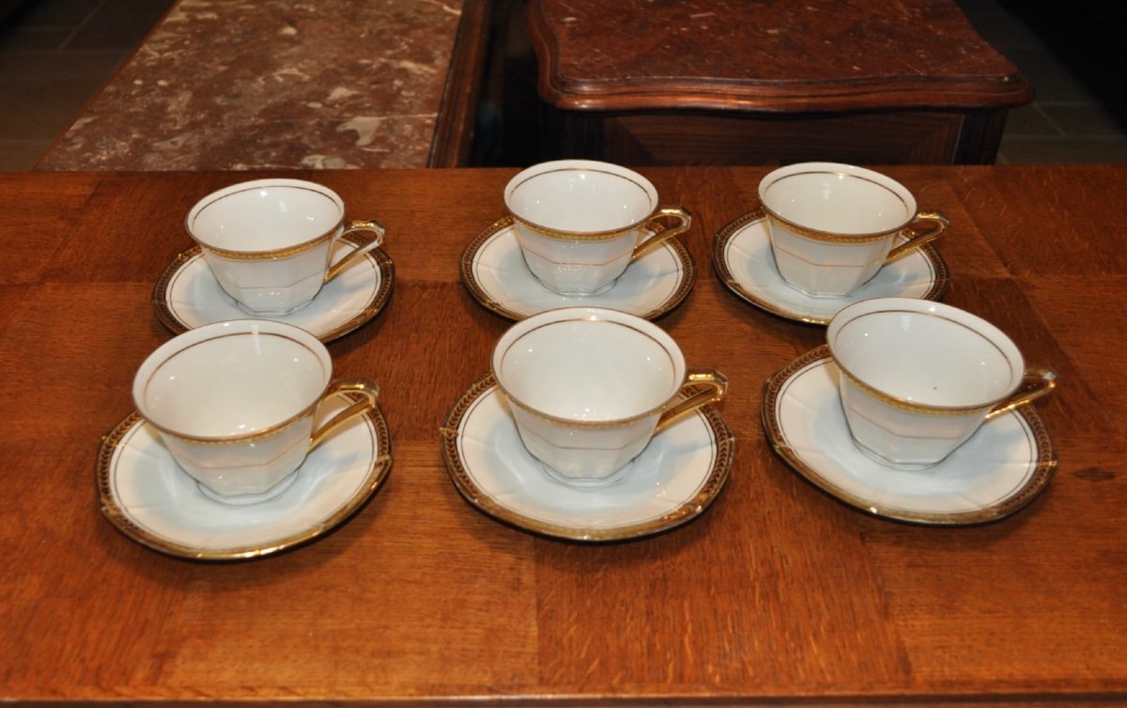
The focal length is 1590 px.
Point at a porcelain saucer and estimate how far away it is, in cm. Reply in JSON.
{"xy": [585, 507], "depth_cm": 78.7}
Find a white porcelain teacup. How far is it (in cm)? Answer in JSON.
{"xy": [243, 403], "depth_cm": 83.7}
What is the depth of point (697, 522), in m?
0.793
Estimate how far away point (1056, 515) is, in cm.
79.9
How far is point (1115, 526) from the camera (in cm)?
79.1
